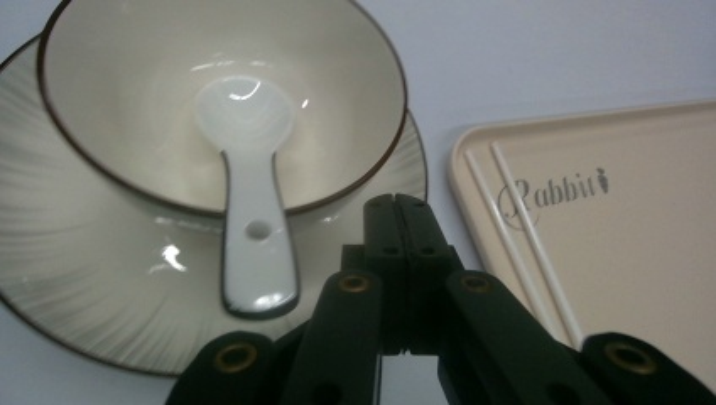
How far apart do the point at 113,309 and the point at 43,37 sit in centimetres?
9.1

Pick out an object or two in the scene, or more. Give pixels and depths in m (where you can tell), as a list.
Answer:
- bowl (108,102)
- soup spoon (255,237)
- saucer (75,279): 0.131 m

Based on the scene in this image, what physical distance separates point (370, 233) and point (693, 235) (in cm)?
29.0

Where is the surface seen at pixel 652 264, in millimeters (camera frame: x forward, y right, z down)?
(238, 193, 41)

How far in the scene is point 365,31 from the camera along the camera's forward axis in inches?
5.96

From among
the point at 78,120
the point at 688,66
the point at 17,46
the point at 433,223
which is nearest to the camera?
the point at 433,223

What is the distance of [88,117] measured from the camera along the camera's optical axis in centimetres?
12.4

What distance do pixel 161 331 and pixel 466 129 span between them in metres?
0.20

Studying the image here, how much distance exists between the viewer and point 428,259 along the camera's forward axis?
7.8 centimetres

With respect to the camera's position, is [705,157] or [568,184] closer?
[568,184]

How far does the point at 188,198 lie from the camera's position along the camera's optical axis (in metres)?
0.17

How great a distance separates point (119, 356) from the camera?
0.12m

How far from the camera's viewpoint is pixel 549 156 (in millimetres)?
249

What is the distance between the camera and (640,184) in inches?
10.41

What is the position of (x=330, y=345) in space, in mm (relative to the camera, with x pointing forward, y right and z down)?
(56, -4, 22)

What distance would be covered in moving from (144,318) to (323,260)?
0.250 ft

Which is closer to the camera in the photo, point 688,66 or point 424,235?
point 424,235

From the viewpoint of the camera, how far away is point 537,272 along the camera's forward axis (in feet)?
0.68
